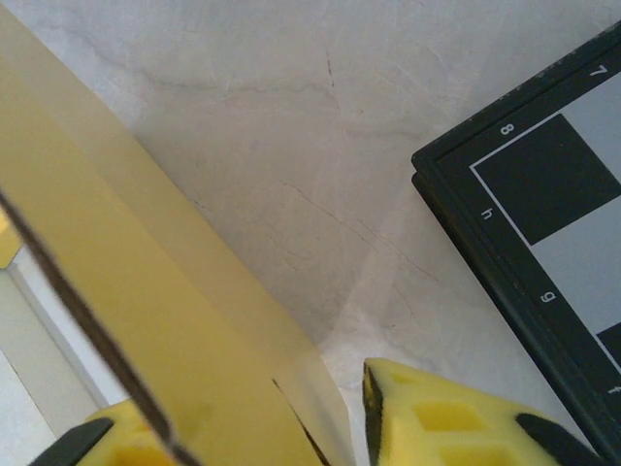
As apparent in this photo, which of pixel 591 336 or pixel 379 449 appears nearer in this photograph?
pixel 379 449

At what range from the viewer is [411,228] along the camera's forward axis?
20.5 centimetres

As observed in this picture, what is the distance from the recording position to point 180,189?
246 millimetres

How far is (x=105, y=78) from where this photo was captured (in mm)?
271

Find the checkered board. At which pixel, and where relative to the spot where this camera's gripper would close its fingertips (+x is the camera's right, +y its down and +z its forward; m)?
(554,223), offset (0.097, -0.039, 0.058)

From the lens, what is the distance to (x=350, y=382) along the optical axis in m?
0.21

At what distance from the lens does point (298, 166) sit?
0.23m

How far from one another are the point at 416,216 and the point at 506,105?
69 mm

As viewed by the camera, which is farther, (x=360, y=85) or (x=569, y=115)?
(x=360, y=85)

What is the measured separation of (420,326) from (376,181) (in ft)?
0.27

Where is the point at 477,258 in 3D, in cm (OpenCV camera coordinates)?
(7.1, 1.0, 15.7)

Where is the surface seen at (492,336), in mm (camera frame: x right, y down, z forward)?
(93, 51, 189)

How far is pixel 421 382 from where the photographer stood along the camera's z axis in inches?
2.99

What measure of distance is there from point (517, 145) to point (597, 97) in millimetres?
34

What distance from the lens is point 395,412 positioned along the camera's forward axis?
66 mm

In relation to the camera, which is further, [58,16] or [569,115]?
[58,16]

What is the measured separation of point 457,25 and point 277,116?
11.2cm

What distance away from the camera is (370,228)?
0.21 metres
